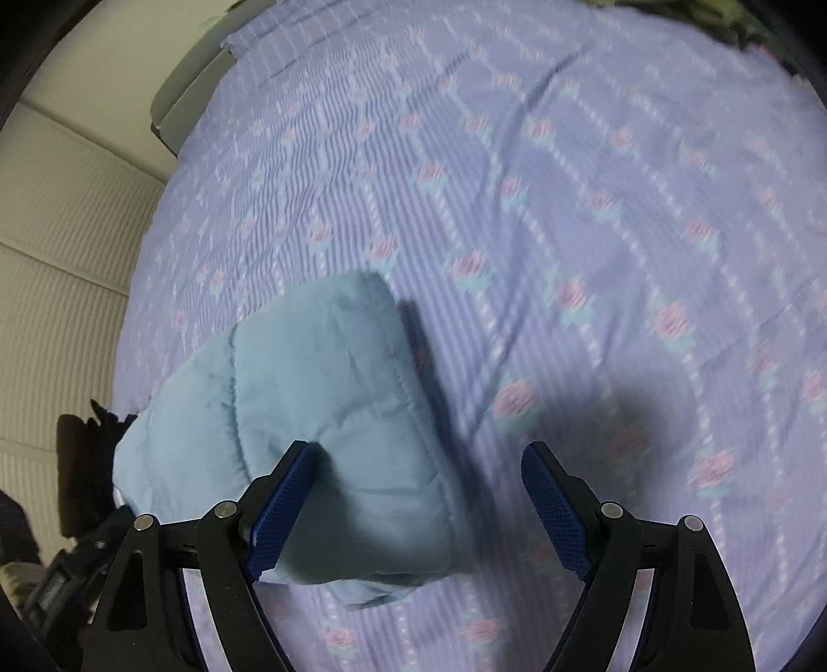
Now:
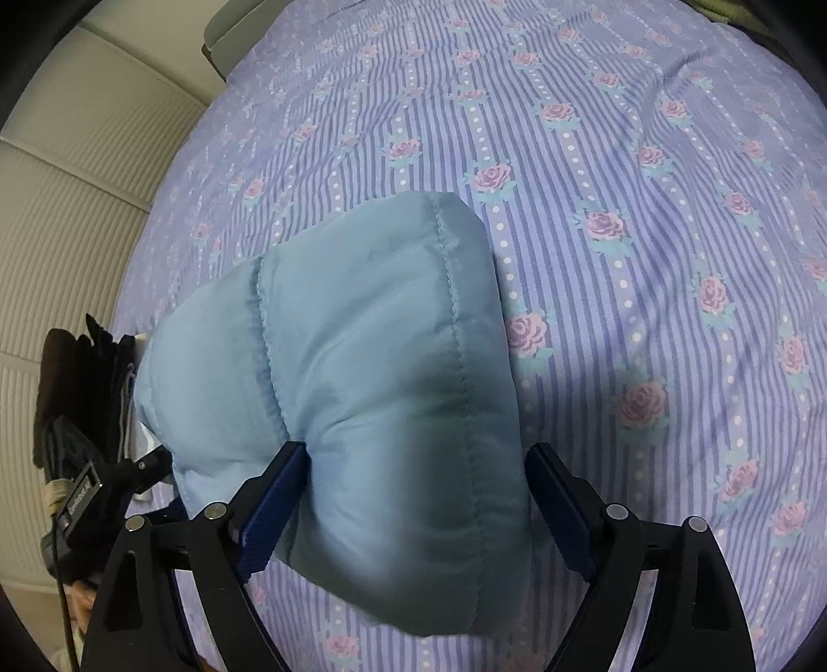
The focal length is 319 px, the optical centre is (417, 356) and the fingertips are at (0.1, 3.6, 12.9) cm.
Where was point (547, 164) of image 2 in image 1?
[422, 226]
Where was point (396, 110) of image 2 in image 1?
[313, 198]
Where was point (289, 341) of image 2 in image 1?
[263, 399]
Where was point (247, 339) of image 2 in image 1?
[230, 401]
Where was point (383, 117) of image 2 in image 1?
[304, 206]
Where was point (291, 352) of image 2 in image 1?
[264, 409]
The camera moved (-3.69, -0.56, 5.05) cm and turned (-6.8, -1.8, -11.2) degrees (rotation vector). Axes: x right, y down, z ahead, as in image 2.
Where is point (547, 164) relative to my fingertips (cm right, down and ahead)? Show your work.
Same point in image 1: (422, 226)
Lens distortion: too large to triangulate
Depth by eye ≈ 12.6 cm
Right of the camera ≈ 6.4 cm
Down from the camera ≈ -9.4 cm
Offset = (right, down, depth) - fingertips = (6.4, -9.4, 12.6) - (0.1, 3.6, 12.9) = (6.3, -13.0, -0.3) cm
Is that point where the fingertips would close? no
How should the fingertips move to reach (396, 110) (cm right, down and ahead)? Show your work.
Same point in image 1: (313, 198)
Lens distortion: too large to triangulate
Depth by eye ≈ 17.6 cm
Right of the camera ≈ -1.4 cm
Down from the camera ≈ -17.5 cm
Offset = (right, down, depth) - fingertips = (-1.4, -17.5, 17.6) - (0.1, 3.6, 12.9) = (-1.5, -21.1, 4.7) cm
Is that point where the fingertips would close? no
